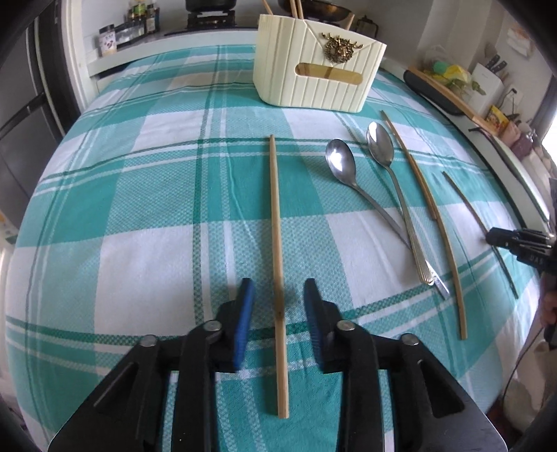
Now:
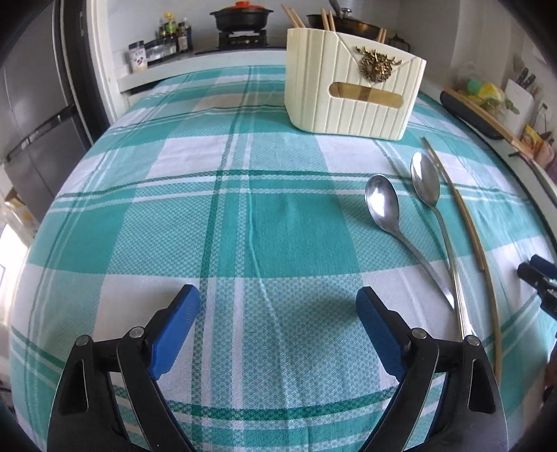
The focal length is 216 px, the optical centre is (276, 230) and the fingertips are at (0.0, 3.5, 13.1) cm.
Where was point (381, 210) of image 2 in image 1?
[339, 166]
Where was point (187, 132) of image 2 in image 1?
[165, 108]
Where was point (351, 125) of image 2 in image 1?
[314, 99]
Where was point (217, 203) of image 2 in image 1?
[201, 165]
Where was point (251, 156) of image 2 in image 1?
[227, 127]
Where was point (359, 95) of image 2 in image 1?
[324, 74]
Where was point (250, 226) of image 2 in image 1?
[231, 181]
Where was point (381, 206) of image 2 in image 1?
[339, 162]
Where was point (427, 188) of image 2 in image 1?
[381, 151]
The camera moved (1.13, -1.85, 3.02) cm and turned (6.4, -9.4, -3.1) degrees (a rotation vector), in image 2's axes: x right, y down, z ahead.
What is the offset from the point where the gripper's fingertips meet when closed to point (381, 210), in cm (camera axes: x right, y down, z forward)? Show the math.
In image 1: (339, 166)
Lens distortion: too large to triangulate
Estimated depth: about 14.7 cm
Right of the camera: about 7.8 cm
Down from the camera: about -1.5 cm
From the fingertips = (right, down, depth) - fingertips = (7.8, -1.5, 14.7) - (0.0, 3.5, 13.1) = (7.8, -5.0, 1.6) cm
Between the fingers? no
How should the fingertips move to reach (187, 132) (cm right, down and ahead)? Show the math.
In image 1: (165, 108)
Lens distortion: too large to triangulate
Estimated depth: about 23.3 cm
Right of the camera: about -11.2 cm
Down from the camera: about -12.3 cm
From the fingertips = (right, down, depth) - fingertips = (-11.2, -12.3, 23.3) - (0.0, 3.5, 13.1) = (-11.2, -15.8, 10.2) cm
Between the fingers? no
